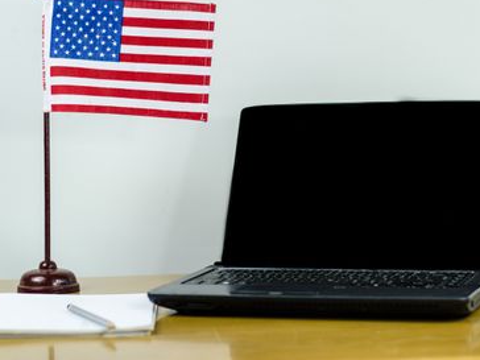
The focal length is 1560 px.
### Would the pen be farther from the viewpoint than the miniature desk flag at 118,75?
no

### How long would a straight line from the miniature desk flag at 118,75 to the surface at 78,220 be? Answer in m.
0.24 metres

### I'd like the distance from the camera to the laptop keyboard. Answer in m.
1.89 metres

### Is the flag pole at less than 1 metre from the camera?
no

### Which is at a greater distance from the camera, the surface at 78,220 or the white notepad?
the surface at 78,220

